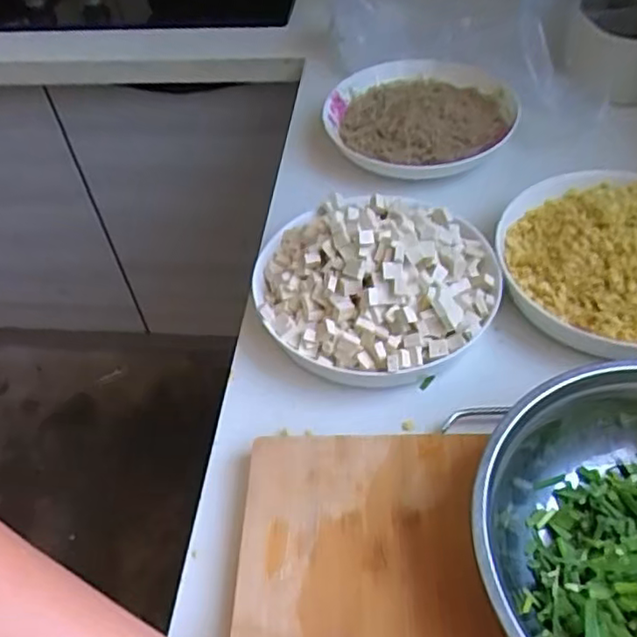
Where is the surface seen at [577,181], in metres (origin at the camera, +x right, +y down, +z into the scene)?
(0.233, -0.123, 0.575)

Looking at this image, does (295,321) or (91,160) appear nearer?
(295,321)

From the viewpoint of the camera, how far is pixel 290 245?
1.773ft

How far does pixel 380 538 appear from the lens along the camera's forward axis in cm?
40.0

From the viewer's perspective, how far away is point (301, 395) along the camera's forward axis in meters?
0.51

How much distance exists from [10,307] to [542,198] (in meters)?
1.15

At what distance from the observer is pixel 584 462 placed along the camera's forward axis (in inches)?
16.15

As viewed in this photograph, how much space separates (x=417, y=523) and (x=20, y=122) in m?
0.86

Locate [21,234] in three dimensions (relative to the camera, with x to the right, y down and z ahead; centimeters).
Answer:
(-53.9, -15.2, 116.0)

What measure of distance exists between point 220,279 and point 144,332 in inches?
10.71

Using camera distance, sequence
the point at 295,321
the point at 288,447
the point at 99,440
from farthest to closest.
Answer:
the point at 99,440, the point at 295,321, the point at 288,447

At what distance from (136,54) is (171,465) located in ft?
2.56

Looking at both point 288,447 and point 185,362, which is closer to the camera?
point 288,447

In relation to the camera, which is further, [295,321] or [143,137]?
[143,137]

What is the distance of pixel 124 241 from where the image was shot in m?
1.15

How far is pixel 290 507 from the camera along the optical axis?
1.387 ft

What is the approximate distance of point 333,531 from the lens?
0.41m

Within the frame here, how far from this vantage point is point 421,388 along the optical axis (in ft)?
1.62

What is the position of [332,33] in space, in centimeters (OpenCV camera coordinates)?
(1.7, -34.1, 76.6)

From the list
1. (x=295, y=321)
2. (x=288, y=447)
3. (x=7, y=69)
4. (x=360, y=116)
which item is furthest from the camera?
(x=7, y=69)

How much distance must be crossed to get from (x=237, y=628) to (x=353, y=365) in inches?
7.68

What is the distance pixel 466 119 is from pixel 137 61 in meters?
0.44

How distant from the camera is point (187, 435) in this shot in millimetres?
1280
